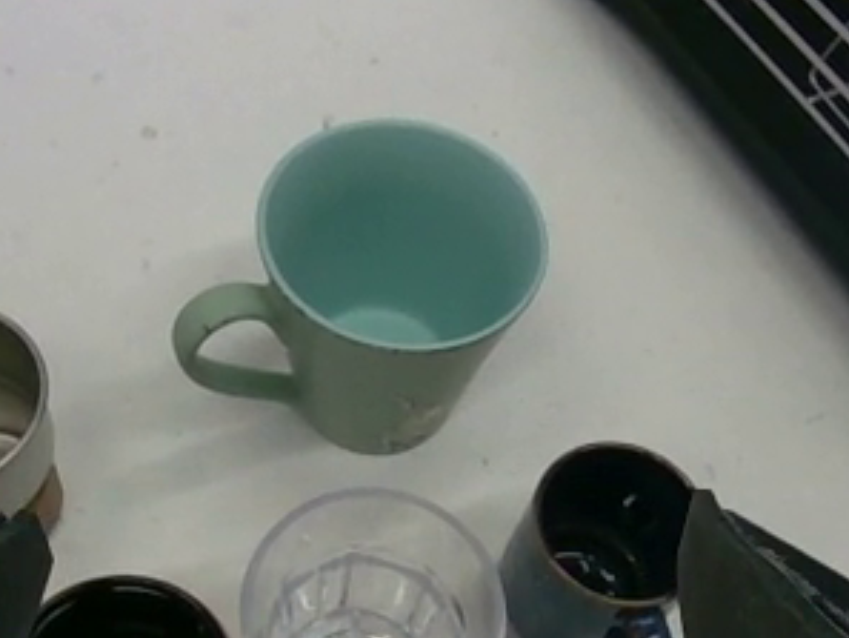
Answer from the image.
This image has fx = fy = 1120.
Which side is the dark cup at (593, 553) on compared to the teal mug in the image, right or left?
right
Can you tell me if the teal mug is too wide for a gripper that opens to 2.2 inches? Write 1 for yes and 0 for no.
1
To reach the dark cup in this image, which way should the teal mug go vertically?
down
